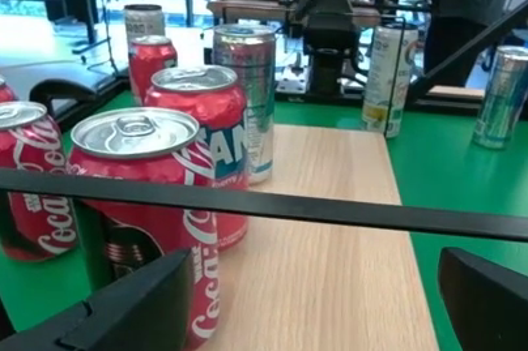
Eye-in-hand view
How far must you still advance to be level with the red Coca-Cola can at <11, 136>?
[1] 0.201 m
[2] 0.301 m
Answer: 1
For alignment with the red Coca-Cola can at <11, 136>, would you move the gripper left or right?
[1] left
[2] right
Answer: 1
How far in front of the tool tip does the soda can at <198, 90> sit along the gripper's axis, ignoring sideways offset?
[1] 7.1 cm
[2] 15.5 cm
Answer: 2
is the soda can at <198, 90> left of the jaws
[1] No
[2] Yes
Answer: 2
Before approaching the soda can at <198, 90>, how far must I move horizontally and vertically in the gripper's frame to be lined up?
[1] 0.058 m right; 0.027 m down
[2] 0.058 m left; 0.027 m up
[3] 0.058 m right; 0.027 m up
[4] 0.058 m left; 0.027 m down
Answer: 2
